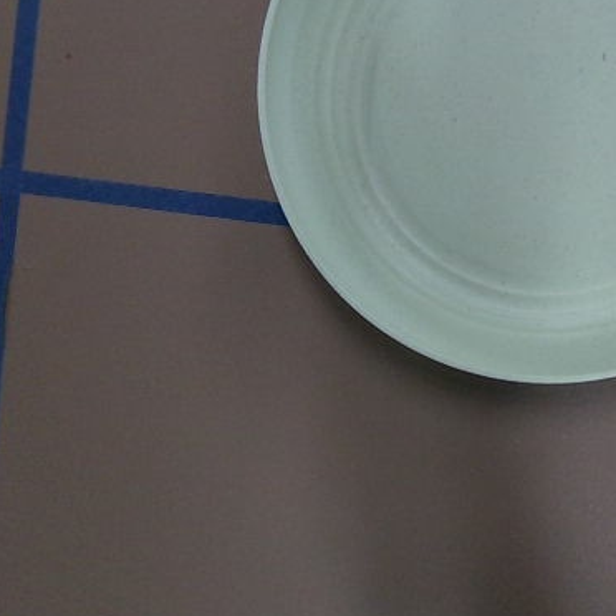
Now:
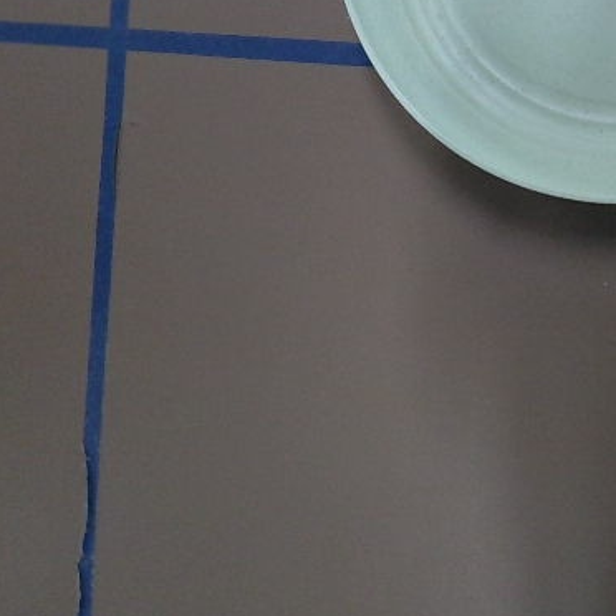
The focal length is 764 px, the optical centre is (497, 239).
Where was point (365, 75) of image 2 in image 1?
[283, 234]
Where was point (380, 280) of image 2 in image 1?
[295, 436]
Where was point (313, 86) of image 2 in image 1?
[229, 243]
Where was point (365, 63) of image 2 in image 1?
[284, 223]
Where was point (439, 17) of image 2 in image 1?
[364, 190]
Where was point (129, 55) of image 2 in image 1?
[24, 198]
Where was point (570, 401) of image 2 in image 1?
[483, 552]
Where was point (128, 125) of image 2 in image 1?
[20, 270]
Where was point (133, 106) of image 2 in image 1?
[27, 252]
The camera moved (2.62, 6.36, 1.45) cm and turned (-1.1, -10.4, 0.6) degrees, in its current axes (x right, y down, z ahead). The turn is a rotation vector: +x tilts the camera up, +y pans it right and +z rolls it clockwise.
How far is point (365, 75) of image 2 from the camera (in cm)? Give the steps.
Match in image 1: (283, 234)
Lens distortion: small
Corrected for the turn = (283, 234) rotated by (1.1, 10.4, -0.6) degrees = (427, 221)
Shift in y = 221 − 75 = 146 px
Pixels from centre = 221 − 239 = -18 px
Depth = (focal length × move down − pixels from centre × move ahead) ÷ shift = (764 × 6.36 − (-18) × 1.45) ÷ 146 = (4859.04 − (-26.1)) ÷ 146 = 4885.14 ÷ 146 = 33.5 cm
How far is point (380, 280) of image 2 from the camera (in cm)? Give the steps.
Match in image 1: (295, 436)
Lens distortion: small
Corrected for the turn = (295, 436) rotated by (1.1, 10.4, -0.6) degrees = (441, 416)
Shift in y = 416 − 280 = 136 px
Pixels from centre = 416 − 239 = 177 px
Depth = (focal length × move down − pixels from centre × move ahead) ÷ shift = (764 × 6.36 − 177 × 1.45) ÷ 136 = (4859.04 − 256.65) ÷ 136 = 4602.39 ÷ 136 = 33.8 cm
